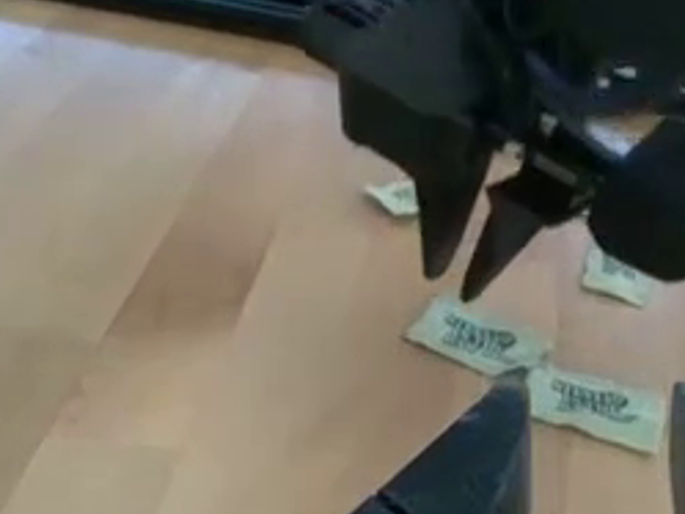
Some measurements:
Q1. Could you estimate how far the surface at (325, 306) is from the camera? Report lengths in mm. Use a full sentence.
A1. The surface at (325, 306) lies at roughly 406 millimeters from the camera.

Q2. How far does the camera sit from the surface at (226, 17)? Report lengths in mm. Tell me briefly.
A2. The surface at (226, 17) sits 631 millimeters from the camera.

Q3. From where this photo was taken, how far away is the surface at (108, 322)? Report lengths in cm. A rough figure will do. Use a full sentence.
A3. Seen from the camera, the surface at (108, 322) lies at a depth of 39 centimeters.

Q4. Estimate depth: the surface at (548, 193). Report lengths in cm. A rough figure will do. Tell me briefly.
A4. The depth of the surface at (548, 193) is 32 centimeters.

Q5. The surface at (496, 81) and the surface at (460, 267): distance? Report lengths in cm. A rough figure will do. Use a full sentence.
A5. The direct distance between the surface at (496, 81) and the surface at (460, 267) works out to 17 centimeters.

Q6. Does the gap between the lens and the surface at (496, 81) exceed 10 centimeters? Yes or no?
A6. yes

